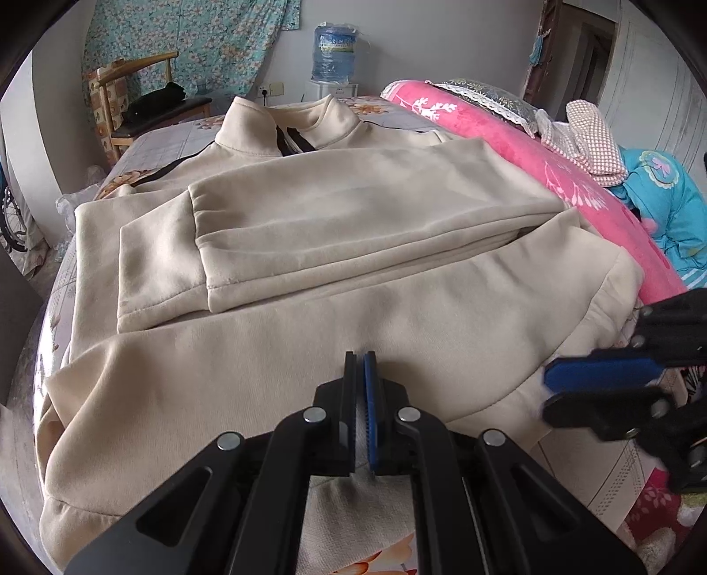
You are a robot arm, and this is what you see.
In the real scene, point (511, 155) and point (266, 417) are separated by 48 centimetres, point to point.
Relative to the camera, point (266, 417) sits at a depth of 10 centimetres.
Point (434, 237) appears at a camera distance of 16 centimetres.
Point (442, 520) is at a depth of 4 centimetres.
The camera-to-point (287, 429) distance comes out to 7 centimetres.
